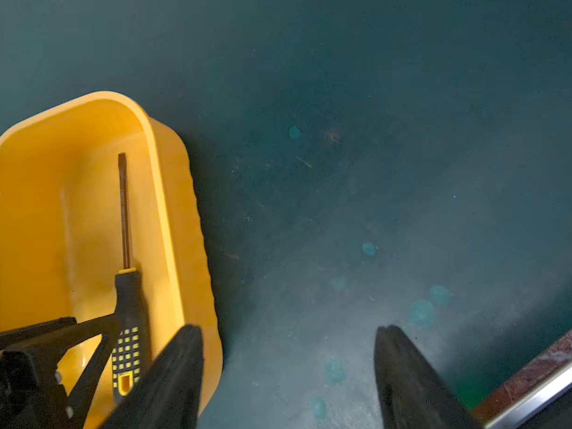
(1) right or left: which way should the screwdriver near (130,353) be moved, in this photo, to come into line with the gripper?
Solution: right
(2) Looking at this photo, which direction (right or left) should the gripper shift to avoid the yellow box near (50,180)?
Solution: right
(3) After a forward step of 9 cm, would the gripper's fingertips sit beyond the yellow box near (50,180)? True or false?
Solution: false
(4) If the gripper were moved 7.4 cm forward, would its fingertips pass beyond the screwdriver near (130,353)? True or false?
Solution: false
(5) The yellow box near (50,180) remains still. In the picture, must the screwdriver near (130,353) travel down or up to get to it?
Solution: up
